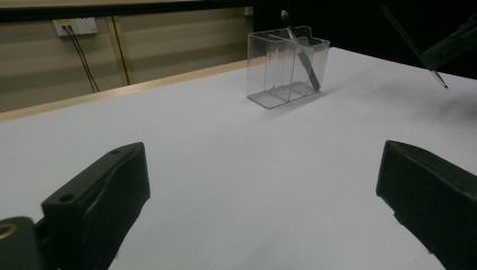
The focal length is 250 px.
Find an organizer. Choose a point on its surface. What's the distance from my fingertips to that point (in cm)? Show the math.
Where the fingertips would meet: at (259, 151), depth ≈ 11.4 cm
Organizer: at (287, 60), depth ≈ 34.6 cm
Forward = object depth − fingertip depth = 34.6 − 11.4 = 23.2 cm
Right of the fingertips ≈ 5.9 cm
Down from the fingertips ≈ -11.4 cm
Distance = √(forward² + right² + down²) = √(23.2² + 5.9² + (-11.4)²) = 26.5 cm
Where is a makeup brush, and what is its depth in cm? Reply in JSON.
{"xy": [285, 17], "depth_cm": 38.4}
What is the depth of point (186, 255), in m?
0.178
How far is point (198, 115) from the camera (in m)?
0.355
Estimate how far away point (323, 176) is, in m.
0.251
